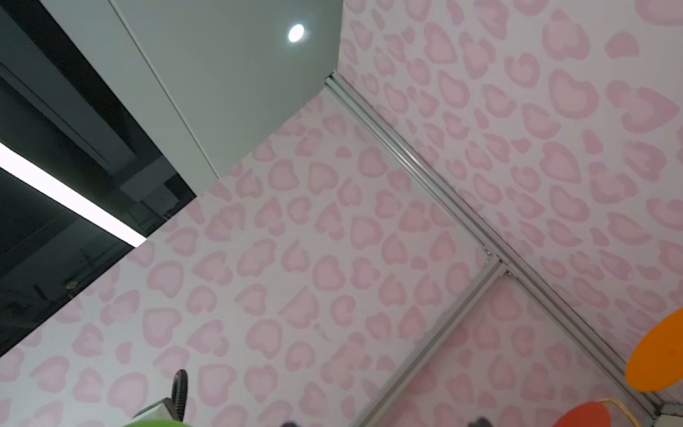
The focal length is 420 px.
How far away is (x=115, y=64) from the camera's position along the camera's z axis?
198.2 cm

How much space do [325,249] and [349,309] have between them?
0.419 ft

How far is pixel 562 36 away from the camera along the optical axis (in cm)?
49.0

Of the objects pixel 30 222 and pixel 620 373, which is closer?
pixel 620 373

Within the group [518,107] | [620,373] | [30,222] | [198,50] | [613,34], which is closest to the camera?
[613,34]

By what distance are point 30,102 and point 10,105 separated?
145 mm

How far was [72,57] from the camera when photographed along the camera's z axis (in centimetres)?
235.9

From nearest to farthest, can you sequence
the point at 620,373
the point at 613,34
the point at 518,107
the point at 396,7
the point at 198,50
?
the point at 613,34 < the point at 518,107 < the point at 396,7 < the point at 620,373 < the point at 198,50

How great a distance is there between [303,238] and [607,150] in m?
0.591

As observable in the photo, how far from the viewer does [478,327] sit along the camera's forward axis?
2.819 ft

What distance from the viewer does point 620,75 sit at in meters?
0.461

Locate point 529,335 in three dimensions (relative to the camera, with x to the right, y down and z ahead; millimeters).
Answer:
(399, 241, 854)

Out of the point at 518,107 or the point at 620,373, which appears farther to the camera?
the point at 620,373

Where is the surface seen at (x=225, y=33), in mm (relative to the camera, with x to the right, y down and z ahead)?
(-596, -883, 2250)

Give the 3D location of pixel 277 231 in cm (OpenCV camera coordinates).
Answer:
(-13.2, 3.6, 91.6)

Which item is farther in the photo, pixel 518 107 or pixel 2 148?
pixel 2 148

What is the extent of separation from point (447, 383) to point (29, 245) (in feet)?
10.481

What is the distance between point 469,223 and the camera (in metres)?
0.896

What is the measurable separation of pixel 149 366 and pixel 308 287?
0.322 metres

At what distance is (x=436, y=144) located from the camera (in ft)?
2.820

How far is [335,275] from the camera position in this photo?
0.889 m

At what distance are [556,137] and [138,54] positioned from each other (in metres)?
1.978

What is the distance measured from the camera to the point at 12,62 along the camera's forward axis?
2179mm
